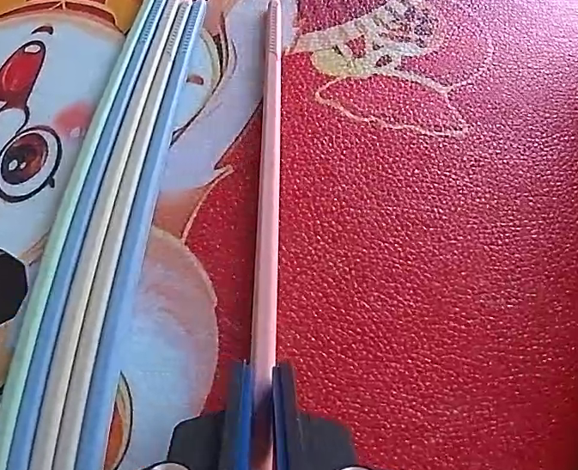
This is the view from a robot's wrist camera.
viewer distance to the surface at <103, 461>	5 in
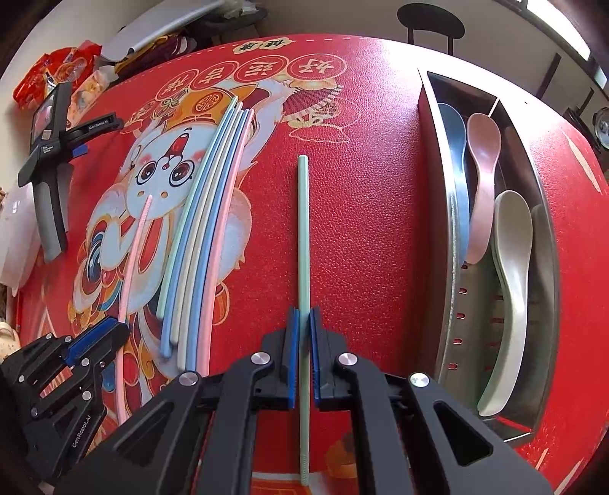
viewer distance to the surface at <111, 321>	5 in
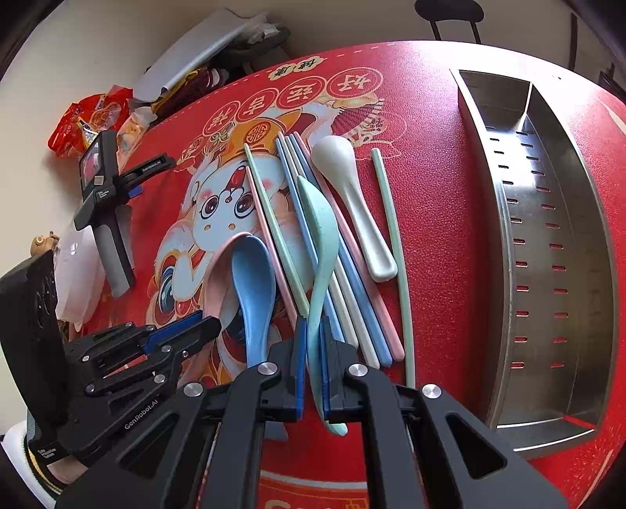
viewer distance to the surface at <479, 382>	4 in
